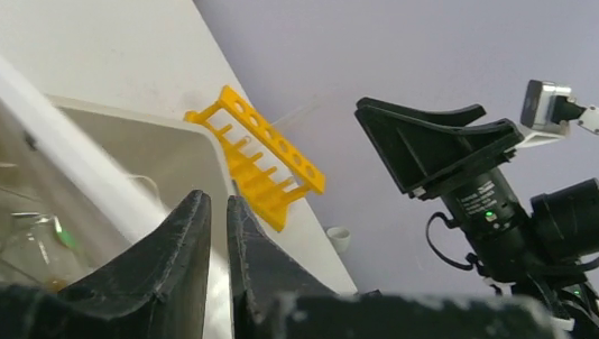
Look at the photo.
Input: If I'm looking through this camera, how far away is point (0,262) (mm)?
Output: 429 millimeters
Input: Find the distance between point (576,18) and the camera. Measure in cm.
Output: 72.9 centimeters
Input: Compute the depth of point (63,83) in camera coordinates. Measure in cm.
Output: 58.0 centimeters
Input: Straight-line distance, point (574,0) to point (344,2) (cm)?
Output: 33.7 centimeters
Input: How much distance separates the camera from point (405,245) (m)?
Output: 0.920 meters
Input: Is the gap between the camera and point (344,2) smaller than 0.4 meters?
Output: no
